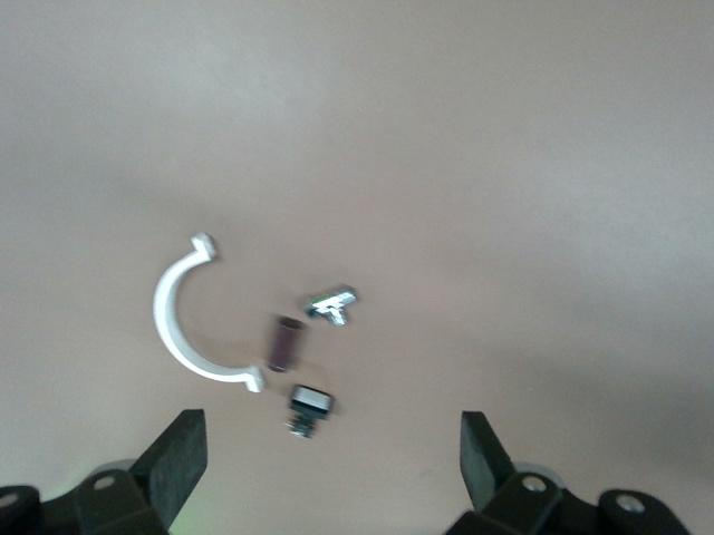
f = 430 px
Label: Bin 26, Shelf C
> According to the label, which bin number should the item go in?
The item should go in bin 26.
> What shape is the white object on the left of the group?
It is a curved arc, like a letter C, with a small block at each end.
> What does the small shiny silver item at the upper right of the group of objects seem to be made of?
Shiny metal
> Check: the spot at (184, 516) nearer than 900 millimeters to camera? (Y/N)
Y.
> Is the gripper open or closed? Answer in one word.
Open
